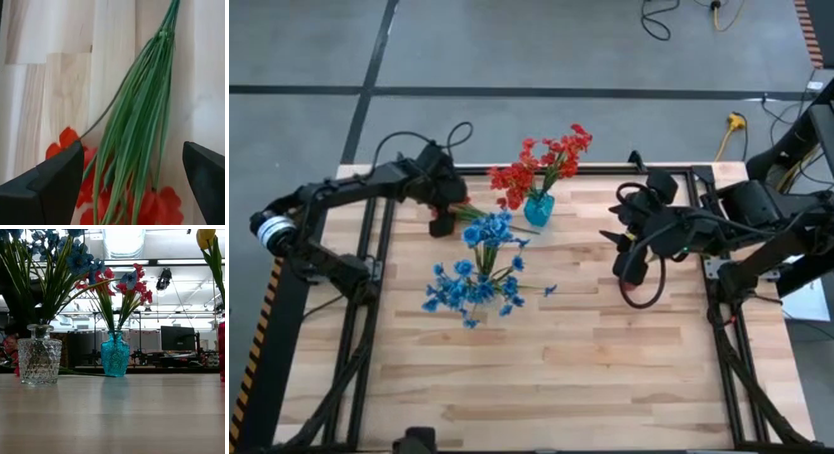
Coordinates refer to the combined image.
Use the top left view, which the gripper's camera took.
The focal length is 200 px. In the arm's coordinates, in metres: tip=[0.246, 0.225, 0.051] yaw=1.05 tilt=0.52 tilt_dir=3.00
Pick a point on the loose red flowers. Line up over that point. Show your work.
Loose red flowers: at (148, 207)
Going straight down, the gripper lands at: (140, 147)
Error right in the picture ~ 0.004 m
Error up in the picture ~ -0.039 m
Picture right, in the arm's axes = (cos(yaw), sin(yaw)) = (cos(1.05), sin(1.05)) = (0.498, 0.867)
Picture up, in the arm's axes = (-sin(yaw), cos(yaw)) = (-0.867, 0.498)
Move = error right * picture right + error up * picture up = 0.004 * (0.498, 0.867) + (-0.039) * (-0.867, 0.498) = (0.036, -0.016) m
New position = tip + move = (0.246, 0.225) + (0.036, -0.016) = (0.282, 0.209) m
Length of the move = sqrt(0.036**2 + (-0.016)**2) = 0.039 m
Lined up before the move (within 0.02 m)? 0.039 >= 0.02, so no
